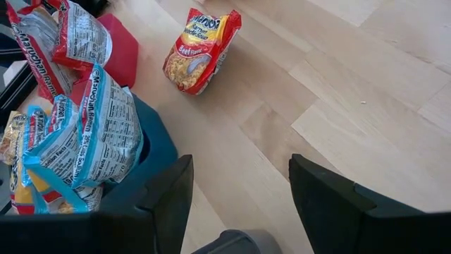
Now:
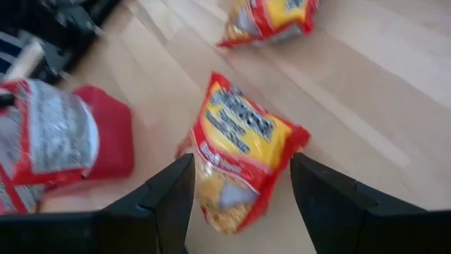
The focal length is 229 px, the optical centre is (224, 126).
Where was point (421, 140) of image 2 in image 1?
[318, 35]
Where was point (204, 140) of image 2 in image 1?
[182, 44]
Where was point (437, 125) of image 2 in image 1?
[327, 26]
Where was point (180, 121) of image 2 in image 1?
[169, 50]
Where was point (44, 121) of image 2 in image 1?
[77, 26]
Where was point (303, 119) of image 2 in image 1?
[250, 36]
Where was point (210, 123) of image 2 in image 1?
[186, 33]
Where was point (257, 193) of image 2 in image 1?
[210, 58]
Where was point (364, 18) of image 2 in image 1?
out of view
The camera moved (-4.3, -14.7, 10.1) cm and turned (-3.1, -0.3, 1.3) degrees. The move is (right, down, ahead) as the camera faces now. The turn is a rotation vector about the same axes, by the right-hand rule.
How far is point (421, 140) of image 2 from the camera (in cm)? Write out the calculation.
Match in image 1: (318, 35)
Lens distortion: small
Without the rotation = (318, 35) rotated by (3.1, 0.3, -1.3) degrees = (319, 18)
Shift in y = 18 - 140 = -122 px
Pixels from centre = 18 - 126 = -108 px
Depth = (focal length * move down - pixels from centre * move ahead) / shift = (229 * (-14.7) - (-108) * 10.1) / (-122) = (-3366.3 - (-1090.8)) / (-122) = -2275.5 / (-122) = 18.7 cm
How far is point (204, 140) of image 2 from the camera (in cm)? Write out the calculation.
Match in image 1: (182, 44)
Lens distortion: small
Without the rotation = (182, 44) rotated by (3.1, 0.3, -1.3) degrees = (180, 31)
Shift in y = 31 - 140 = -109 px
Pixels from centre = 31 - 126 = -95 px
Depth = (focal length * move down - pixels from centre * move ahead) / shift = (229 * (-14.7) - (-95) * 10.1) / (-109) = (-3366.3 - (-959.5)) / (-109) = -2406.8 / (-109) = 22.1 cm
